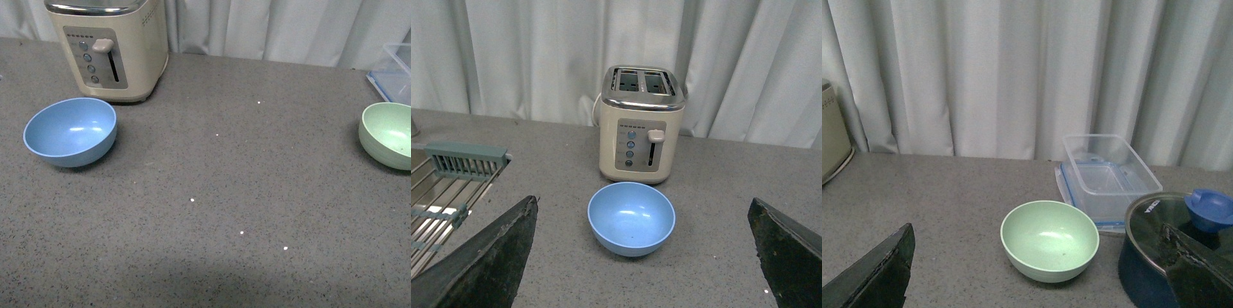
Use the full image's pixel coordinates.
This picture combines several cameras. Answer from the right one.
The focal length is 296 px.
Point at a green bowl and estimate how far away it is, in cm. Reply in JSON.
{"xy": [1050, 239], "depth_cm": 44.9}
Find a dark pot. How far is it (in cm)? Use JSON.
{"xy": [1135, 280], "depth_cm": 35.4}
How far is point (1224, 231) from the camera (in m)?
0.326
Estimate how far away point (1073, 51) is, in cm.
56.2
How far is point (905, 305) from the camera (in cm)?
36.8
